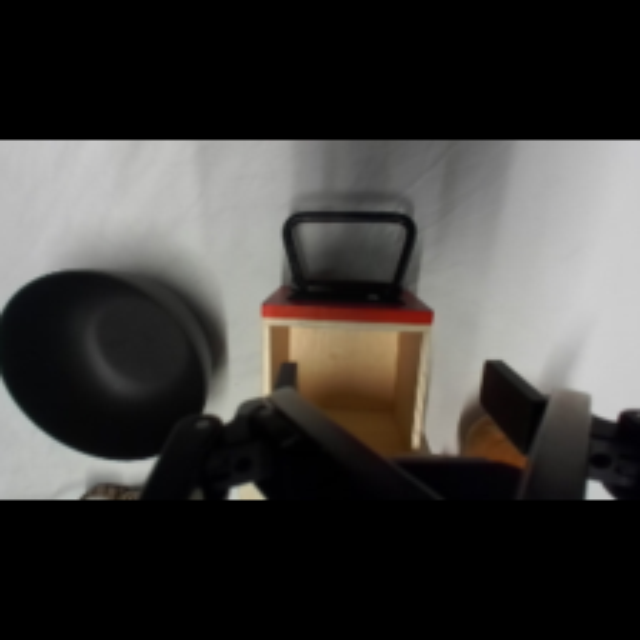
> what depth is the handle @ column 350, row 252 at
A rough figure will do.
30 cm
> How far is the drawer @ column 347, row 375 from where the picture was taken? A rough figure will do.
32 cm
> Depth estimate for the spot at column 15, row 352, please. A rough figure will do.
29 cm
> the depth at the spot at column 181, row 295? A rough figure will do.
32 cm
